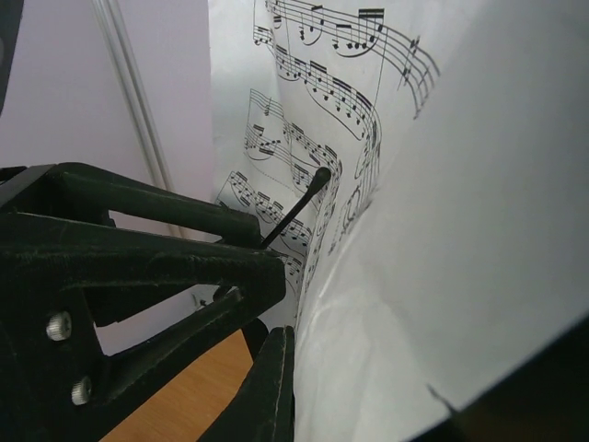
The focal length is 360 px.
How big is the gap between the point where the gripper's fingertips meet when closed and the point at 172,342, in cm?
4.0

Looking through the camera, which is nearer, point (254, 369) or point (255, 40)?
point (254, 369)

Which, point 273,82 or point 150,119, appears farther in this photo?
point 150,119

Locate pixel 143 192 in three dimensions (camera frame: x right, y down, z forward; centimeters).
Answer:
(-5.5, -0.9, 13.3)

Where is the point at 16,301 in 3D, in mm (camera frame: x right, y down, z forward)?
(-59, 18, 76)

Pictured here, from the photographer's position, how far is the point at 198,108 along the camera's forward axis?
0.63m

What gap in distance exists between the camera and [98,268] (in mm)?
86

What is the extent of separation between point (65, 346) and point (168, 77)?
638mm

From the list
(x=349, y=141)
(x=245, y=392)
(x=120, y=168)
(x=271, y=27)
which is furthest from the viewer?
(x=120, y=168)

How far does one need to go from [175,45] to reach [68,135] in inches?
9.31

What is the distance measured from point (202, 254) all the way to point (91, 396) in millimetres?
47

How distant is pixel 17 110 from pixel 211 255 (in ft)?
2.01

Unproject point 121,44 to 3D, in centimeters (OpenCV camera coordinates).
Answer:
(-30.6, -31.3, 64.6)

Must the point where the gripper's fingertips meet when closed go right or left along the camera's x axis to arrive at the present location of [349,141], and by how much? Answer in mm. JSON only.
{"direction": "right", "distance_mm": 18}

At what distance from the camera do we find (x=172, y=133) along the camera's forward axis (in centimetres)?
69.9

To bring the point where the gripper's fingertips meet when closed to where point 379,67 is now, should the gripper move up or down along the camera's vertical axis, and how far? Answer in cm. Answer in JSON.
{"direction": "up", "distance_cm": 7.4}

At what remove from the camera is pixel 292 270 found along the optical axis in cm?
16.3

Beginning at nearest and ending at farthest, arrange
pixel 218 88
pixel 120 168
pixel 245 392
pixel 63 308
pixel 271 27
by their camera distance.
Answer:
1. pixel 245 392
2. pixel 63 308
3. pixel 271 27
4. pixel 218 88
5. pixel 120 168

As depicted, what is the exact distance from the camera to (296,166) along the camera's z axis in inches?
5.97

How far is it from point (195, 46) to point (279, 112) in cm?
50.1

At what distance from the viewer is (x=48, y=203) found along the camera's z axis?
123 millimetres

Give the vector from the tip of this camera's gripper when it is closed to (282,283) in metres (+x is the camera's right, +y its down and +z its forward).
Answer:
(-0.003, -0.013, 0.020)

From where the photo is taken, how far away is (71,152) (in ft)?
2.02

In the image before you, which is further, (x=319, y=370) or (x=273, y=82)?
(x=273, y=82)

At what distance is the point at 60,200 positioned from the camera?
12.5 centimetres

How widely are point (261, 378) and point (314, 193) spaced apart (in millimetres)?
89

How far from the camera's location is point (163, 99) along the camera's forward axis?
26.33 inches
